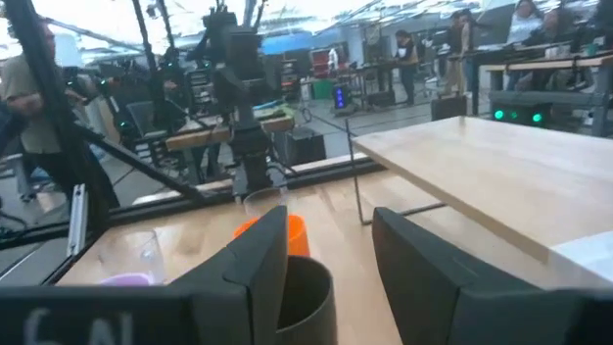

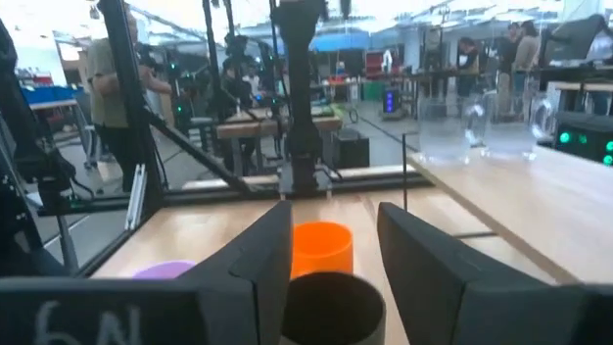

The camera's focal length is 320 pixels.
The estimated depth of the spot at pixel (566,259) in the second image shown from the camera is 0.2 m.
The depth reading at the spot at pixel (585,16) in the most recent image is 3.3 m.
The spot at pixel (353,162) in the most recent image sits 2.7 m from the camera.
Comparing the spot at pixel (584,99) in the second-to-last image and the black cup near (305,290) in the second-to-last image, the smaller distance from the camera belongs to the black cup near (305,290) in the second-to-last image.
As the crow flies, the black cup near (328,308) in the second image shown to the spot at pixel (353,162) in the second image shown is 2.5 m.
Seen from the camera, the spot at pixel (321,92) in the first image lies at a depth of 4.2 m.
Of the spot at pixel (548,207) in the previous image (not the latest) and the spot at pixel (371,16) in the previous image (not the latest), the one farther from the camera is the spot at pixel (371,16) in the previous image (not the latest).
